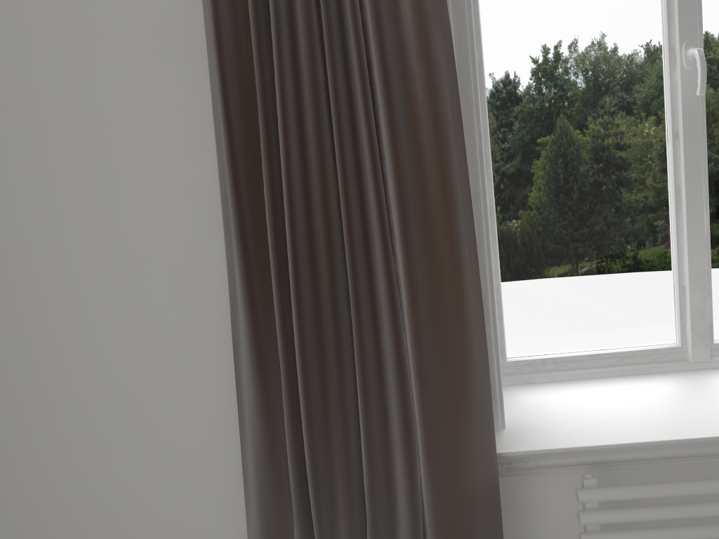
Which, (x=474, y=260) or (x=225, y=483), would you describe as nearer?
(x=474, y=260)

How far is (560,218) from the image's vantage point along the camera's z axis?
163 cm

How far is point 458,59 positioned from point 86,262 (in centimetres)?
90

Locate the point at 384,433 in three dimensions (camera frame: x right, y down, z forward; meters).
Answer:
(0.05, 0.33, 1.23)

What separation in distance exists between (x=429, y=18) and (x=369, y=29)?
0.11 metres

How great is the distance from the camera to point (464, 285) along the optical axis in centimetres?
118

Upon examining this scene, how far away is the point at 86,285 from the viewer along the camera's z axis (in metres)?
1.36

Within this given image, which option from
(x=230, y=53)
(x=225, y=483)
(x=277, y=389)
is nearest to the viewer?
(x=230, y=53)

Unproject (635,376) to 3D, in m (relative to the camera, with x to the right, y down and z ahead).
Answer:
(0.72, 0.28, 1.62)

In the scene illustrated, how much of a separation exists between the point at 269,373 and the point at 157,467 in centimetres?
40

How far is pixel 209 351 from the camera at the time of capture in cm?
136

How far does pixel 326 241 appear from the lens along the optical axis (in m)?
1.18

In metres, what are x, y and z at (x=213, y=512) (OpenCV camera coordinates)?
(-0.33, 0.55, 1.41)

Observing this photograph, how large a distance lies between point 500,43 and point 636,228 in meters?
0.59

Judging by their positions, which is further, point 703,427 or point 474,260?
point 703,427

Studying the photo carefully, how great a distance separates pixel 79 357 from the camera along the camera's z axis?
54.3 inches

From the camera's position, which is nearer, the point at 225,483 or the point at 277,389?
the point at 277,389

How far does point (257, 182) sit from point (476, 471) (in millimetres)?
706

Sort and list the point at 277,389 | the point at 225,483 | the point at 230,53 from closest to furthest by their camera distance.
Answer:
the point at 230,53, the point at 277,389, the point at 225,483

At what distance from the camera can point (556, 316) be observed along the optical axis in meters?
1.67

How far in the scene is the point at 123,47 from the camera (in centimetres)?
129

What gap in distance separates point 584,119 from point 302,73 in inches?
31.9

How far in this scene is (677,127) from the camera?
157 centimetres
